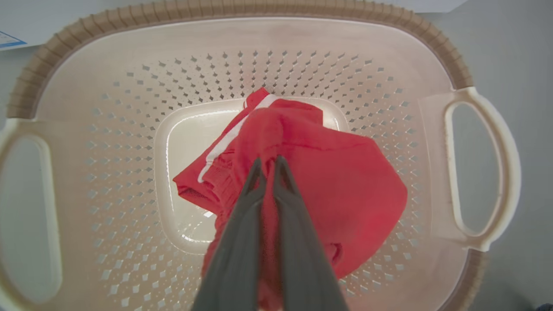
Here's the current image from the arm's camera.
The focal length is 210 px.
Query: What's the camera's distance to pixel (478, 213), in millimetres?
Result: 311 millimetres
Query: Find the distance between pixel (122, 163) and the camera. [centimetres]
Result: 18.9 centimetres
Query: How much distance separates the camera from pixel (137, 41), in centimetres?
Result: 14.6 centimetres
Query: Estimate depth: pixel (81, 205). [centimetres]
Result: 14.6 centimetres
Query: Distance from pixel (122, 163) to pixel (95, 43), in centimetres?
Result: 10.0 centimetres
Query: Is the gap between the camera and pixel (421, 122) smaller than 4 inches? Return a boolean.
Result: false
